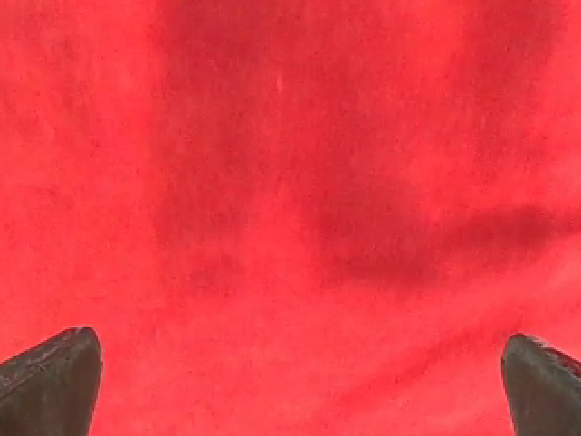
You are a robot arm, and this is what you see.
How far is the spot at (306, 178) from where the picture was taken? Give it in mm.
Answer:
About 172 mm.
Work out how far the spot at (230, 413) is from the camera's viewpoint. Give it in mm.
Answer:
About 196 mm.
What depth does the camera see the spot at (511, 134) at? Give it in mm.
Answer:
About 164 mm.
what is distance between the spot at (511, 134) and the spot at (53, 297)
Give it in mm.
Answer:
About 124 mm.
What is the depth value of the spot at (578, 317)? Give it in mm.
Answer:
About 177 mm.
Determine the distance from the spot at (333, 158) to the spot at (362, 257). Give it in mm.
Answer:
About 27 mm.
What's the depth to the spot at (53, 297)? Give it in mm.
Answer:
About 189 mm.
